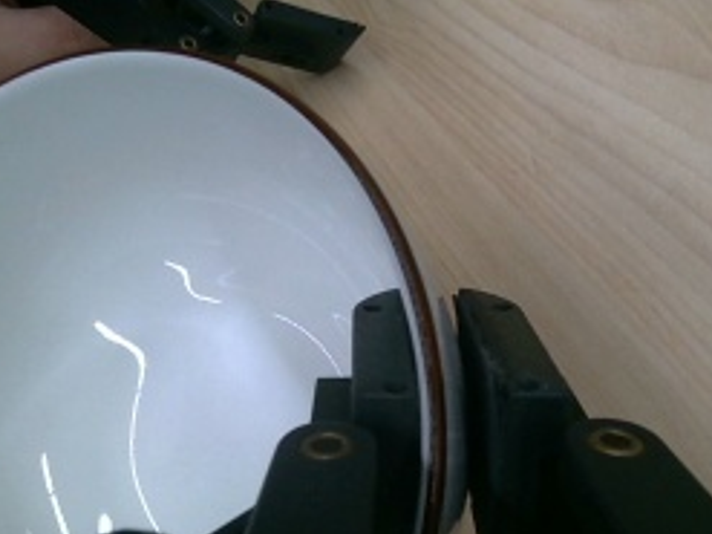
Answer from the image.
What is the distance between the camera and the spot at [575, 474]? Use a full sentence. The spot at [575, 474] is at a depth of 6.4 cm.
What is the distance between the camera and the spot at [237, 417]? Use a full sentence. The spot at [237, 417] is at a depth of 16.5 cm.
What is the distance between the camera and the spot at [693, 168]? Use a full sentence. The spot at [693, 168] is at a depth of 20.8 cm.
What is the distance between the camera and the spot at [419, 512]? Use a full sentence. The spot at [419, 512] is at a depth of 7.2 cm.
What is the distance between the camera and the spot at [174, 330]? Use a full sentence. The spot at [174, 330] is at a depth of 16.9 cm.
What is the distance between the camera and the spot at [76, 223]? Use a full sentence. The spot at [76, 223] is at a depth of 15.9 cm.
